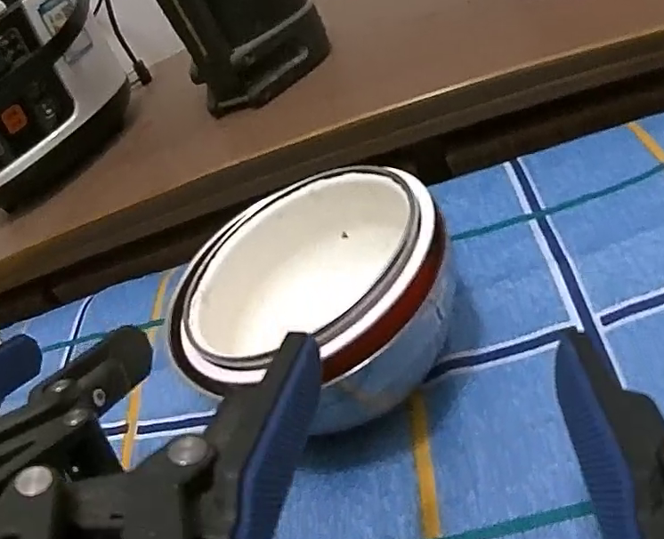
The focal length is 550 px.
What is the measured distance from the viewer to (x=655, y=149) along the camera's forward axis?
26.1 cm

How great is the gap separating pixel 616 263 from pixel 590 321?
34mm

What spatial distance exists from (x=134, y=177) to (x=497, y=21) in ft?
1.00

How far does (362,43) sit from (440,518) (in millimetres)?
372

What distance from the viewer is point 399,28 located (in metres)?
0.42

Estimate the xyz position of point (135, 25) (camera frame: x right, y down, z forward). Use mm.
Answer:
(-285, -324, 670)

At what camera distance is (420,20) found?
42.4 centimetres

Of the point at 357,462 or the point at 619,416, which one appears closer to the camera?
the point at 619,416

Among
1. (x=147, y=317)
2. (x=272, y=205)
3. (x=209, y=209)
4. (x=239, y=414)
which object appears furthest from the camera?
(x=209, y=209)

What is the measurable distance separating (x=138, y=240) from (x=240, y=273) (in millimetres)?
180

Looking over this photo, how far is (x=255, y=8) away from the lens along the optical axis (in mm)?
376

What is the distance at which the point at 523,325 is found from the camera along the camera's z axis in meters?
0.23

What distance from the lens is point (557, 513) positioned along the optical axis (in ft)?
0.55

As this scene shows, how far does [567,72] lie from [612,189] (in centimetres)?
8.7

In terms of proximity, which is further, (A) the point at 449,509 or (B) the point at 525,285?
(B) the point at 525,285

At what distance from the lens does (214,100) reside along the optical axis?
0.42 m

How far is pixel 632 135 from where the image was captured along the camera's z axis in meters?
0.28

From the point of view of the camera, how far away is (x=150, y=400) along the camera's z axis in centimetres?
29.1

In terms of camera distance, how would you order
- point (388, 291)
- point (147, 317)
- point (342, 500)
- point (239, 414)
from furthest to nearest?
point (147, 317) > point (342, 500) > point (388, 291) > point (239, 414)

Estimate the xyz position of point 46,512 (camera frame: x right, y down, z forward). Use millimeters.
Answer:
(-47, 39, 72)

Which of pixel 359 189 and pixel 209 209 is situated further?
pixel 209 209

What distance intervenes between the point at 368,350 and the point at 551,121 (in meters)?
0.23

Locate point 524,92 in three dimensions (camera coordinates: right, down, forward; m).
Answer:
(0.116, -0.108, 0.306)
